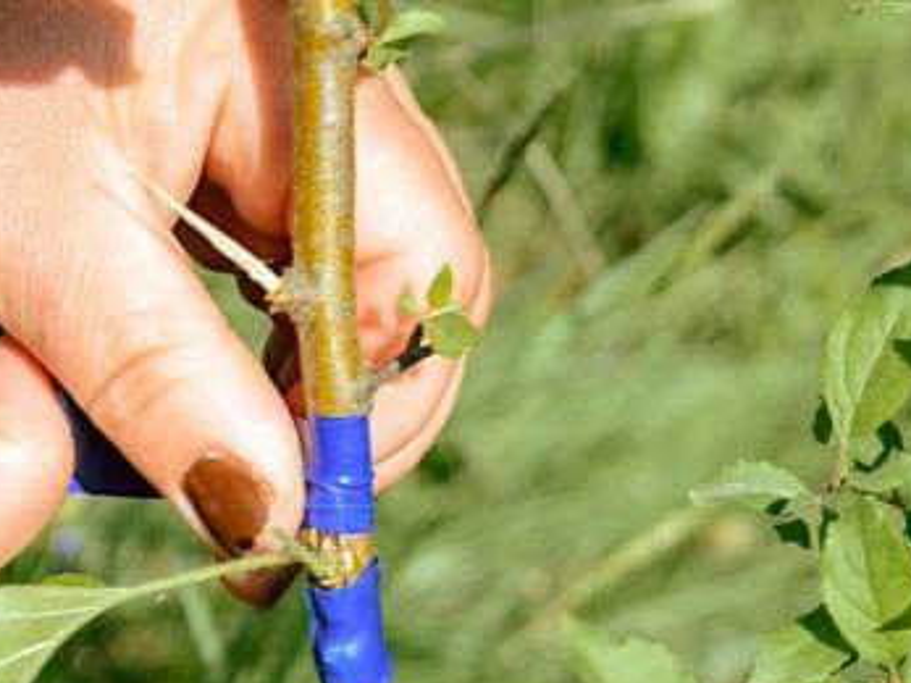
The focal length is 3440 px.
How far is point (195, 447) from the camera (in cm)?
52.2
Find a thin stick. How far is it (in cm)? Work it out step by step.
Location: (216, 240)
Endpoints: (132, 169), (276, 287)
Apparent size = sqrt((276 - 132)^2 + (287 - 169)^2) = 186 px
Physical size: about 2.5 cm
Distance = focal length * physical size / apparent size = 3440 * 2.5 / 186 = 46.2 cm
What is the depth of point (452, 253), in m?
0.556
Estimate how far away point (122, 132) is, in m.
0.537
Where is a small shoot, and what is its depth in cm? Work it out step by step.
Location: (431, 327)
Endpoints: (376, 387), (452, 266)
Apparent size = sqrt((452 - 376)^2 + (387 - 266)^2) = 143 px
Physical size: about 2.0 cm
Distance = focal length * physical size / apparent size = 3440 * 2.0 / 143 = 48.1 cm
